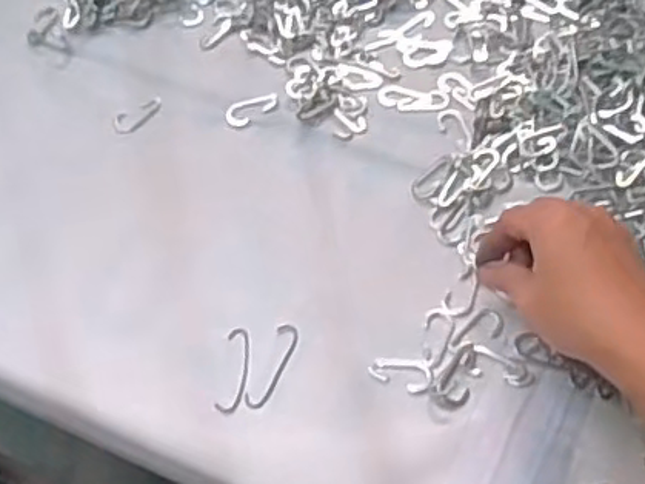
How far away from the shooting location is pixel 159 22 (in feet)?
2.170

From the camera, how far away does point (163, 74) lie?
63.0 centimetres

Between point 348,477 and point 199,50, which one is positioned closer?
point 348,477

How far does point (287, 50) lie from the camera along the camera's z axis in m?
0.632

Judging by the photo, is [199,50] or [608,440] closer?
[608,440]

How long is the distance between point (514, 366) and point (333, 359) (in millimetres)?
104

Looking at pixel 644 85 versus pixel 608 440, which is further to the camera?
pixel 644 85

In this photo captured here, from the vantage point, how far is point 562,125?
22.13 inches

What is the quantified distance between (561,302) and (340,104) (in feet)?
0.805

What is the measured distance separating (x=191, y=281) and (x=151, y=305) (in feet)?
0.093

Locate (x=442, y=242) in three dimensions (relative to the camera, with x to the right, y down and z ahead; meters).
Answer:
(0.075, 0.000, 0.535)

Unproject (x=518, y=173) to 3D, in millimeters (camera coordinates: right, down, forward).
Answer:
(127, -45, 553)

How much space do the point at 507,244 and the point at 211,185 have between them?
0.201 m

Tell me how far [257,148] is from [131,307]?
0.452 feet

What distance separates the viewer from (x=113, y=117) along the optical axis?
609 millimetres

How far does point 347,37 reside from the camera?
637mm

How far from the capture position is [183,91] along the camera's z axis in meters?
0.618

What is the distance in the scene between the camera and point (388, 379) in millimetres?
488

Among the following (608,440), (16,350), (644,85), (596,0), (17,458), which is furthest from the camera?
(17,458)

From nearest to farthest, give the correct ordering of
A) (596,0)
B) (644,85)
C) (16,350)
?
(16,350), (644,85), (596,0)

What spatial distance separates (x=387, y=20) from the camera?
64.5 cm

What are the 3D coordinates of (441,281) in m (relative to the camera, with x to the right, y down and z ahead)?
(0.072, 0.024, 0.520)

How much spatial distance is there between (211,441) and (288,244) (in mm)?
132
